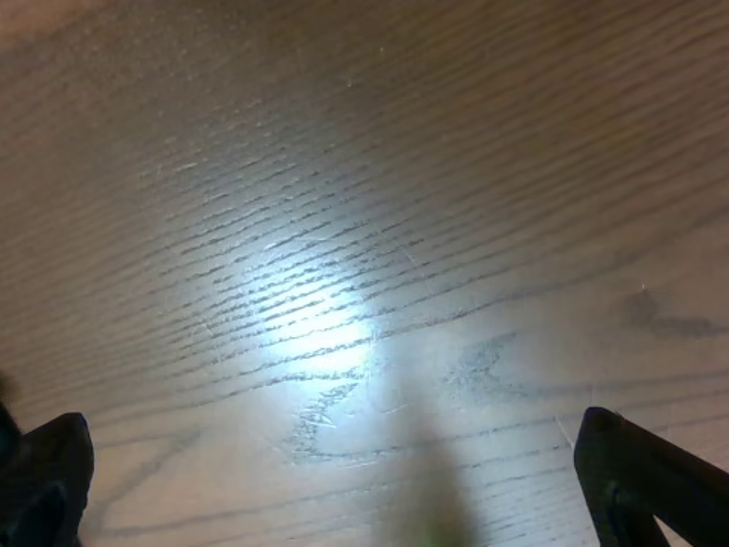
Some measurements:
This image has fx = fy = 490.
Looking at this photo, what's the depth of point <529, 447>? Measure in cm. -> About 25.4 centimetres from the camera.
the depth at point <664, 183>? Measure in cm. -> About 19.6 centimetres.
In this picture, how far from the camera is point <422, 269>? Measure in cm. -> 20.9 centimetres from the camera.
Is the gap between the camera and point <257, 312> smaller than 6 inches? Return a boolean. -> false
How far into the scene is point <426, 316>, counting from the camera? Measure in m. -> Looks like 0.218 metres.
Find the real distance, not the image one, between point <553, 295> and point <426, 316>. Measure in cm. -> Best guess: 5.5 centimetres.
